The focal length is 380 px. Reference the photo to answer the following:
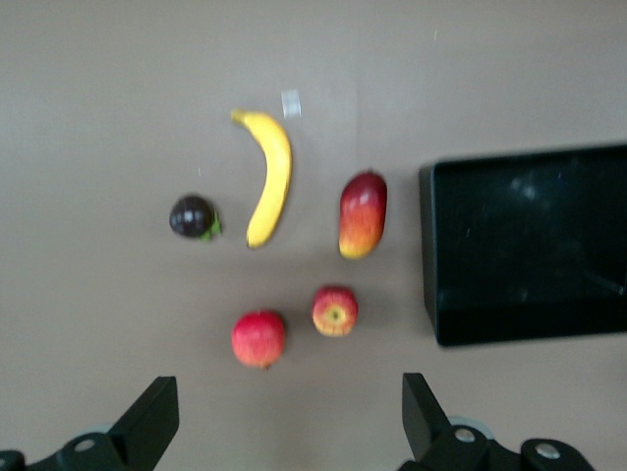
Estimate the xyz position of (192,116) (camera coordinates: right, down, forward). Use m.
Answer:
(-0.171, -0.167, 0.537)

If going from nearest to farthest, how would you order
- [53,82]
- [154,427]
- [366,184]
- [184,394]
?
[154,427] → [366,184] → [53,82] → [184,394]

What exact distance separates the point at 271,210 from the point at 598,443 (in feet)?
2.113

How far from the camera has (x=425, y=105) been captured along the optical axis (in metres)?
0.524

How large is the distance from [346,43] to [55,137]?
0.433 m

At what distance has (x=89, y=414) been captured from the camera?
628mm

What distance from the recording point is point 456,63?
51.2cm

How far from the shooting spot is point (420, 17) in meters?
0.504

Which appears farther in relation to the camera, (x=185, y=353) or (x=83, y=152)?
(x=185, y=353)

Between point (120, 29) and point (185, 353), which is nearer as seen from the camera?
point (120, 29)

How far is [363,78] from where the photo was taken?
52.0 centimetres

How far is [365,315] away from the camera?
22.90 inches

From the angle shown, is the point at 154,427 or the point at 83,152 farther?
the point at 83,152

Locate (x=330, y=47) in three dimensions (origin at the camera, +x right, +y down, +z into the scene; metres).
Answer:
(0.023, -0.254, 0.514)

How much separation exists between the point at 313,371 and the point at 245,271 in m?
0.191

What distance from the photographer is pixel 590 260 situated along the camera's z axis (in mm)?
553

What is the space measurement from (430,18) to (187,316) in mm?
550

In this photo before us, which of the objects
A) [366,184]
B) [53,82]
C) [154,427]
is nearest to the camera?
[154,427]

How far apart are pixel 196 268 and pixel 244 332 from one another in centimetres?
12.7

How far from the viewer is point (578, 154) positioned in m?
0.524

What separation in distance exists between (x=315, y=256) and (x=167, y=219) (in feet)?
0.742

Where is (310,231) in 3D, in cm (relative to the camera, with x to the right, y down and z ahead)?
(-0.5, -0.6, 56.2)

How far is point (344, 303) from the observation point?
518mm
